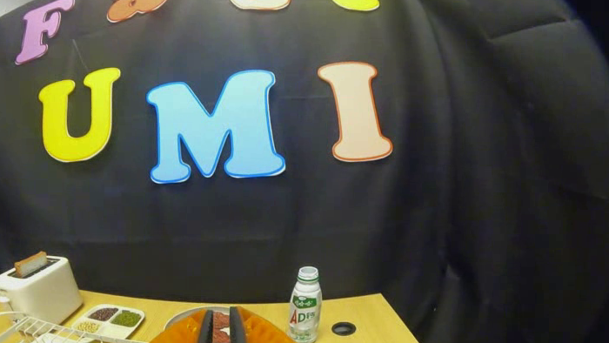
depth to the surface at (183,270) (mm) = 635
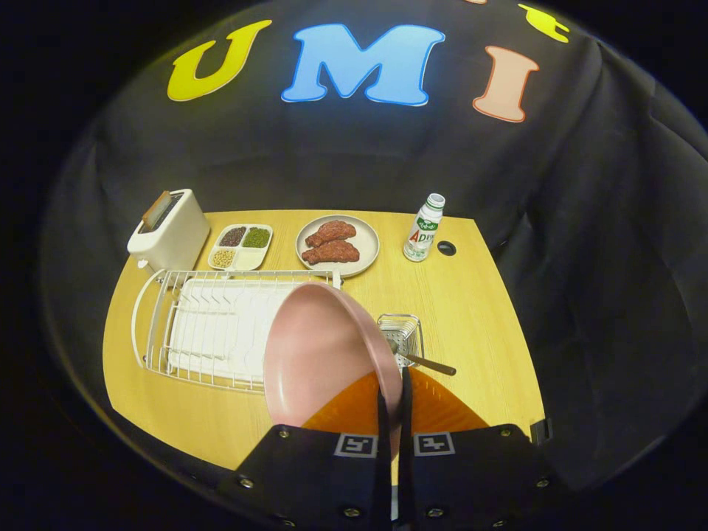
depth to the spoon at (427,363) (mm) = 291
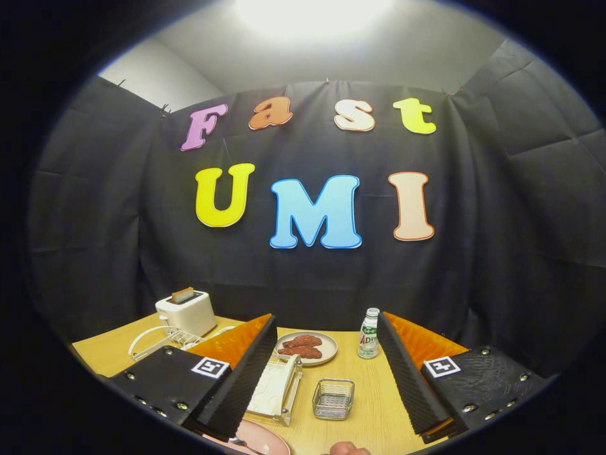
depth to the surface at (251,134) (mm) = 846
